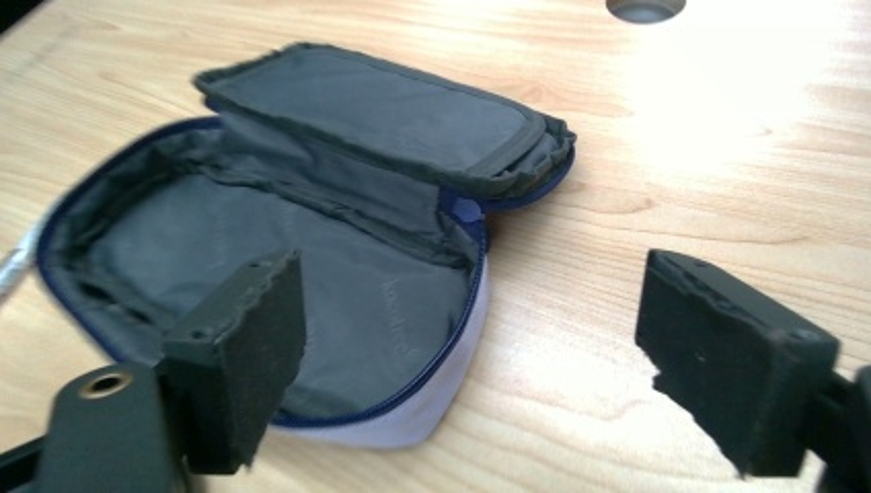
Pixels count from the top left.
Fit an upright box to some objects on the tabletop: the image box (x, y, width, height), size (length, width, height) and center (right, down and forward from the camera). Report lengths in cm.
1. open blue pencil case: [37, 43, 538, 405]; [21.3, 20.8, 5.3]; [-6.2, -2.5, 22.4] cm

